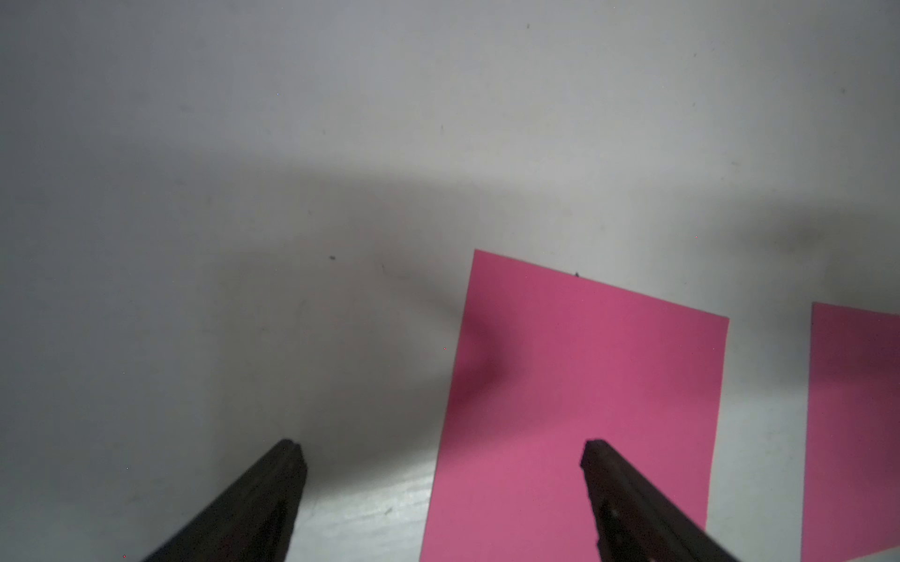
If the gripper moves 3.1 cm in the direction it points, is it still short of the pink paper @ <586, 359>, or not? Write 1 for yes and 0 for no.

1

Horizontal alignment with the pink paper @ <586, 359> requires moving which way, left or right?

Right.

